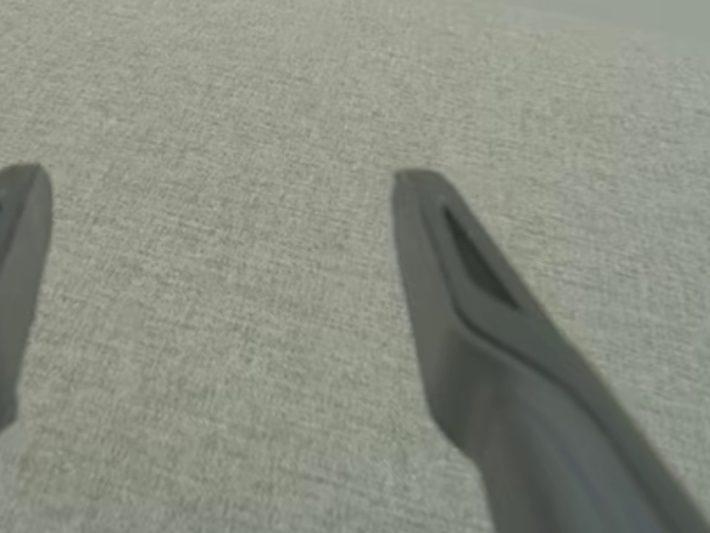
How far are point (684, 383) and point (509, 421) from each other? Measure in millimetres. Estimated: 131 millimetres.
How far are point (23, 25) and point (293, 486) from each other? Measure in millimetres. Estimated: 170 millimetres.
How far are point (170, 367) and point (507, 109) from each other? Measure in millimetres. Estimated: 141 millimetres.
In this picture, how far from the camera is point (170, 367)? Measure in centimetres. I'd say 17.4 centimetres.
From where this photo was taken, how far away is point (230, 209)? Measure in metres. It's about 0.208 metres away.
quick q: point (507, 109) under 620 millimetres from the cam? Yes.
